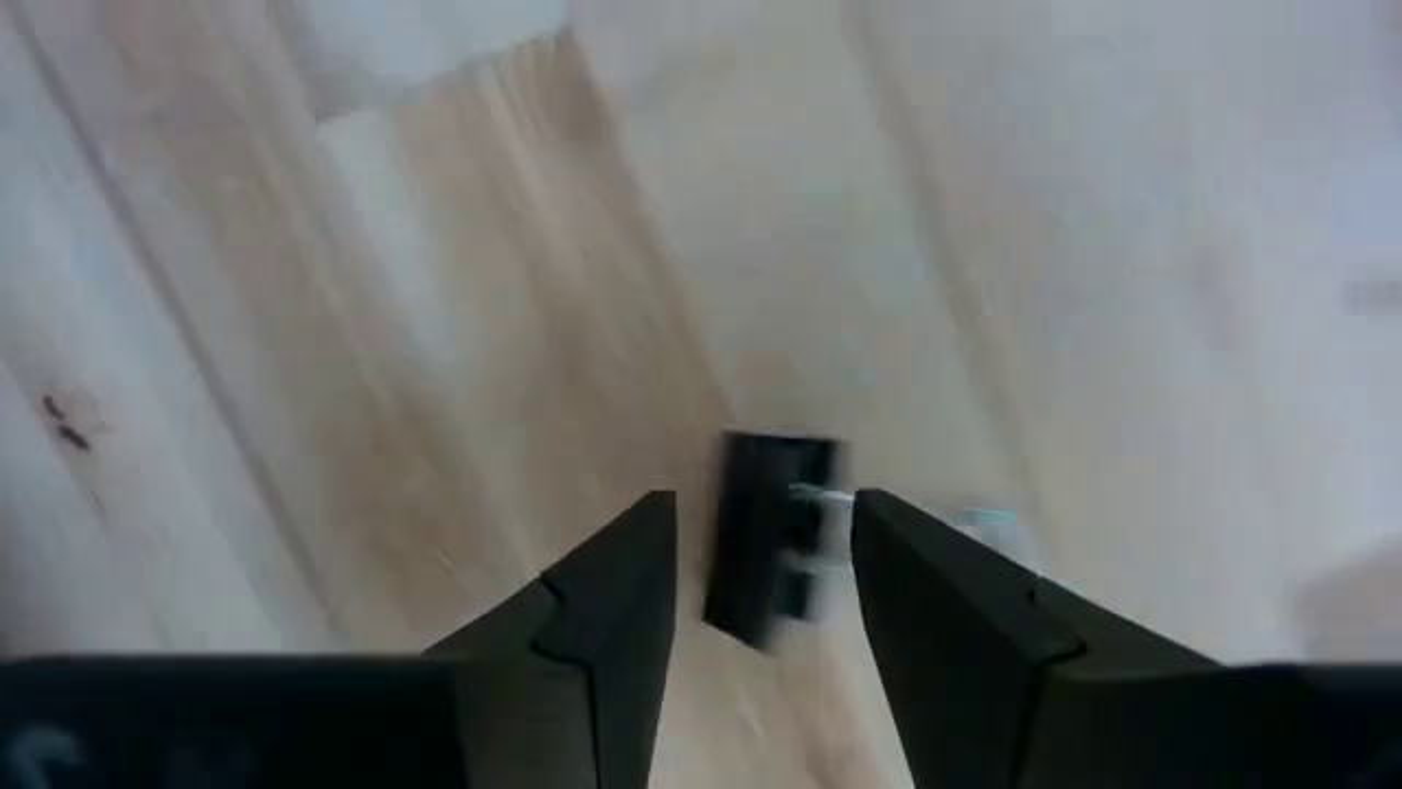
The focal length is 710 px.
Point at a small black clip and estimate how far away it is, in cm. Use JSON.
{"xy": [772, 562], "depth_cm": 12.0}
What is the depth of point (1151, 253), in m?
0.129
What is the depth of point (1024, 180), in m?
0.125
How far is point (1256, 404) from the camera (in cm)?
13.4
